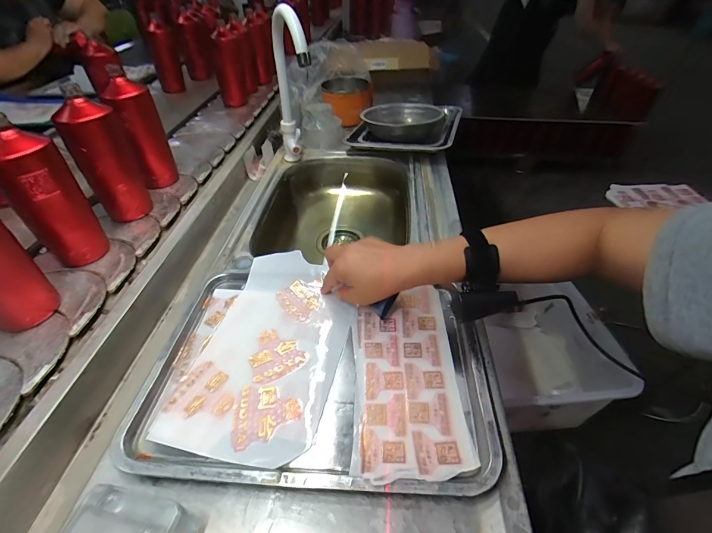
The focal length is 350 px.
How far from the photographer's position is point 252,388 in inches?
16.21

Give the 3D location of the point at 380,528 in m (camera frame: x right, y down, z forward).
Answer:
(0.022, 0.231, 0.309)

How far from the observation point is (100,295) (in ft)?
1.620

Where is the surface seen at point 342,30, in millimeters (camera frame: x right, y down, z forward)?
(-83, -1468, 2176)

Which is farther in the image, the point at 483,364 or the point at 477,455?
the point at 483,364

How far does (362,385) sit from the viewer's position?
1.345 ft

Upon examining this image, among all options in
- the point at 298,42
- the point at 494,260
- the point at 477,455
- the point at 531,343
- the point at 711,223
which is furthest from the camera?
the point at 531,343

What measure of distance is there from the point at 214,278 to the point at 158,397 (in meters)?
0.185

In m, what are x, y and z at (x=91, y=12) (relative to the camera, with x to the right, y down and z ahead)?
(-1.143, -1.100, 1.519)

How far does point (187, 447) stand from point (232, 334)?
145 millimetres

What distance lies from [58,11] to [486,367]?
6.934ft

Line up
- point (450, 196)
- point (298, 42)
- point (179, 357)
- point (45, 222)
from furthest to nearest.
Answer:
point (450, 196), point (298, 42), point (45, 222), point (179, 357)

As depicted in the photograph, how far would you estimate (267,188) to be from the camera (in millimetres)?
766

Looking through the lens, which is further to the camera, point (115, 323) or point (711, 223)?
point (115, 323)

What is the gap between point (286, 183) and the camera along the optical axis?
0.853m

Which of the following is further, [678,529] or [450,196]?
[450,196]

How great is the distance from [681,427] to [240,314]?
138.2 centimetres

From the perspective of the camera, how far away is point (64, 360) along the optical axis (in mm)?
429

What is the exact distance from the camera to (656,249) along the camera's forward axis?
289 millimetres

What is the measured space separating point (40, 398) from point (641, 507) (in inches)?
24.61

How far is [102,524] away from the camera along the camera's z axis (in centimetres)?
28.7

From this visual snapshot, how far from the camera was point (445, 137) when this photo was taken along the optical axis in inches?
33.90

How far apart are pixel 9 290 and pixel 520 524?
0.617 meters
